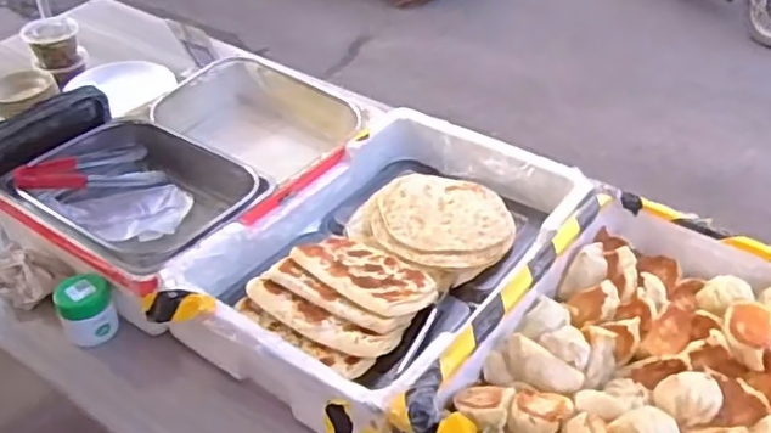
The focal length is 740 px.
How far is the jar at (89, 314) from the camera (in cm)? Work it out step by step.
Opposite edges: (75, 275), (99, 344)
True size ≈ 10.7 cm
Apparent size = √((99 − 75)² + (344 − 275)²) = 73 px
Depth = focal length × true size ÷ apparent size = 740 × 10.7 ÷ 73 = 108.5 cm
